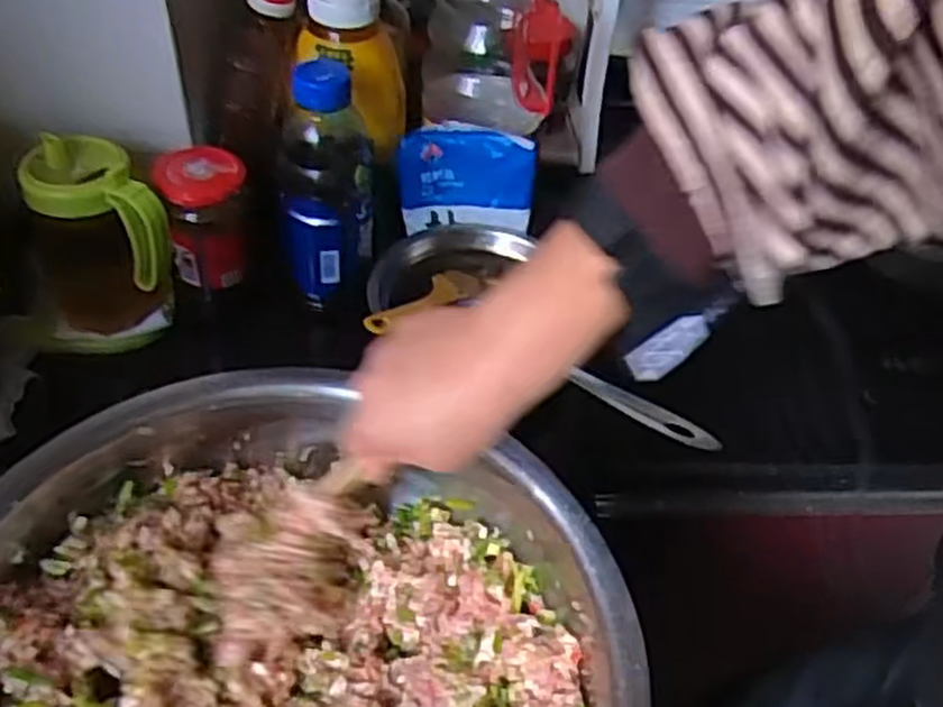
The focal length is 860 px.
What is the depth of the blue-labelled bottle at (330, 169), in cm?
65.8
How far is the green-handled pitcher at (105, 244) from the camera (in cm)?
64.1
